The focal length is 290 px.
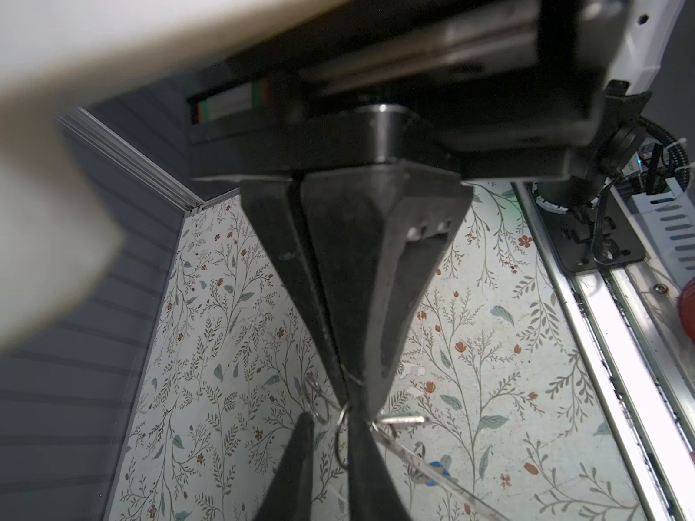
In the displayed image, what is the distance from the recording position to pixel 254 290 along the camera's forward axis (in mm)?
533

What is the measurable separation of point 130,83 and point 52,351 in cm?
66.2

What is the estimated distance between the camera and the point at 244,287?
1.796 feet

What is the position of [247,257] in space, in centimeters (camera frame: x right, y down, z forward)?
(-20.4, -0.5, 58.0)

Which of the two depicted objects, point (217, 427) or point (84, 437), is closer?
point (217, 427)

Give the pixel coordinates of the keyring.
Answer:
[476,498]

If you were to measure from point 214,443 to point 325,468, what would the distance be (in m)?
0.193

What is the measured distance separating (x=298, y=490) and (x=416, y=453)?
31.8cm

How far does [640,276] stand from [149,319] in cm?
82.2

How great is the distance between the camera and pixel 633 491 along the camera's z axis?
25.9 centimetres

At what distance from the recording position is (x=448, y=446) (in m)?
0.321

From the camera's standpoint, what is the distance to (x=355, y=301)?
7.1cm

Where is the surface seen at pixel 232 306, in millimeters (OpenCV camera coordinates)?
(-219, 81, 541)

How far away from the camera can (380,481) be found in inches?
2.63

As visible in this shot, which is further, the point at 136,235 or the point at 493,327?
the point at 136,235

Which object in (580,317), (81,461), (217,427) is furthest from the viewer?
(81,461)

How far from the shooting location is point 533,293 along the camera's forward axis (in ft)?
1.142

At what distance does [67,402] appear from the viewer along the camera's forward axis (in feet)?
1.562
